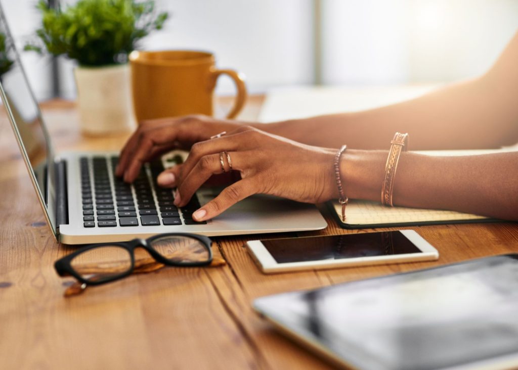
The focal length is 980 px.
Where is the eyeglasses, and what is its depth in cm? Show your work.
Location: (133, 260)
Opposite edges: (57, 272), (211, 242)
Apparent span = sqrt((211 - 57)**2 + (272 - 242)**2) = 157 px
Real span ~ 11.5 cm
Depth = focal length * real span / apparent span = 980 * 11.5 / 157 = 71.8 cm
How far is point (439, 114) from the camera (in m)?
1.01
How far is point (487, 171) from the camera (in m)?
0.82
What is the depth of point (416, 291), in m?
0.67
